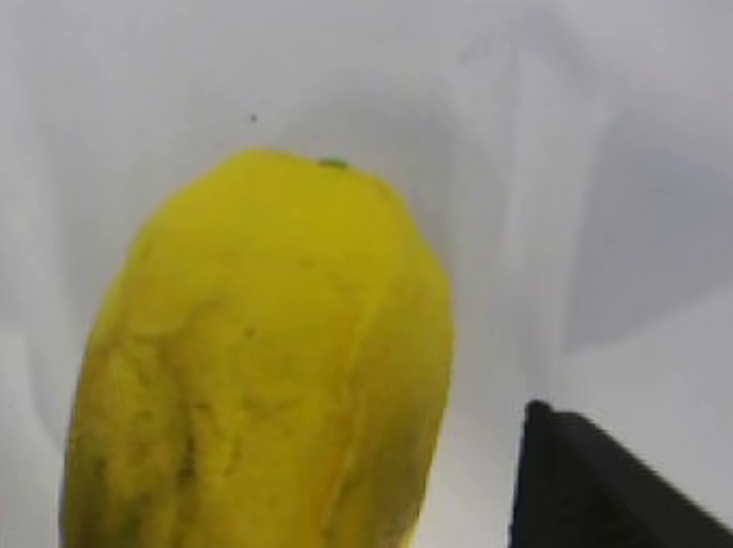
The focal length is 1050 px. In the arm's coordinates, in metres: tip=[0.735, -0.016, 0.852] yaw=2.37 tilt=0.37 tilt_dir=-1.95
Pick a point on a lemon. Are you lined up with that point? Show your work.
Lemon: at (252, 437)
Going straight down, the gripper lands at: (246, 487)
Error right in the picture: about 0.003 m
Error up in the picture: about 0.010 m
Picture right, in the arm's axes = (cos(yaw), sin(yaw)) = (cos(2.37), sin(2.37)) = (-0.717, 0.697)
Picture up, in the arm's axes = (-sin(yaw), cos(yaw)) = (-0.697, -0.717)
Move = error right * picture right + error up * picture up = 0.003 * (-0.717, 0.697) + 0.010 * (-0.697, -0.717) = (-0.009, -0.005) m
New position = tip + move = (0.735, -0.016) + (-0.009, -0.005) = (0.726, -0.021) m
Length of the move = sqrt((-0.009)^2 + (-0.005)^2) = 0.010 m
Lined up (within 0.02 m)? 0.010 < 0.02, so yes
